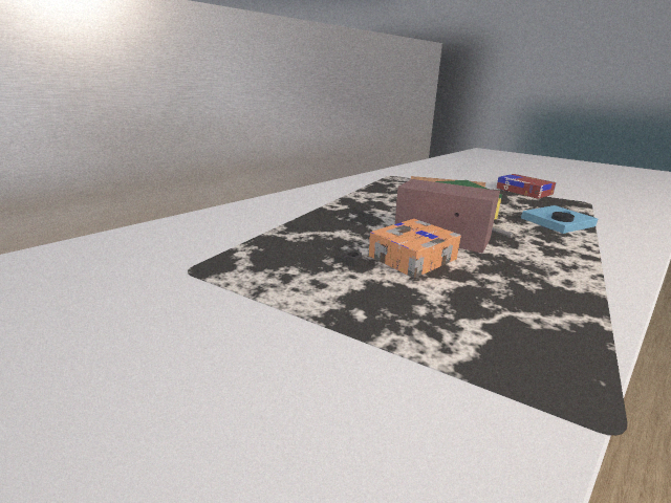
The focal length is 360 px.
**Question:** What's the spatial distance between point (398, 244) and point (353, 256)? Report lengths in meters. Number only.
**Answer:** 0.057

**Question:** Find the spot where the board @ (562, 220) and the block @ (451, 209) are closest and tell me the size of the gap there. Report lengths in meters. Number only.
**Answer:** 0.109

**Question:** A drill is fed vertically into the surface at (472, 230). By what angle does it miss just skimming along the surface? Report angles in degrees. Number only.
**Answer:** 0

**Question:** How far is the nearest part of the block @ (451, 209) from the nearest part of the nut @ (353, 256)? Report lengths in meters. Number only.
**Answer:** 0.095

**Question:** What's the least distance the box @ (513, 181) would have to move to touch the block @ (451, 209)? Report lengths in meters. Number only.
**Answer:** 0.251

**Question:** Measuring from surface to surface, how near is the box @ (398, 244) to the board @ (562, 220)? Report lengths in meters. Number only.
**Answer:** 0.193

